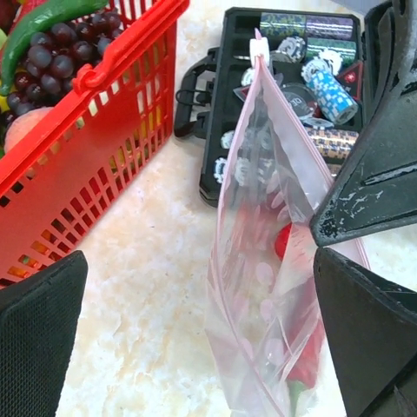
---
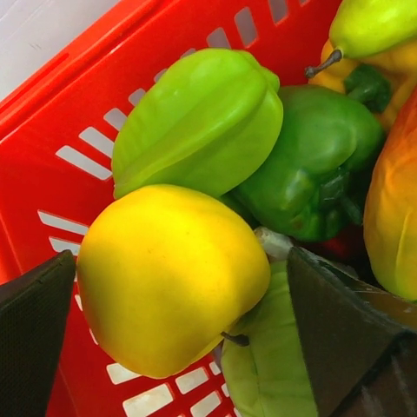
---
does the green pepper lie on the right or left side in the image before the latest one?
left
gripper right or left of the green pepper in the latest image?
left
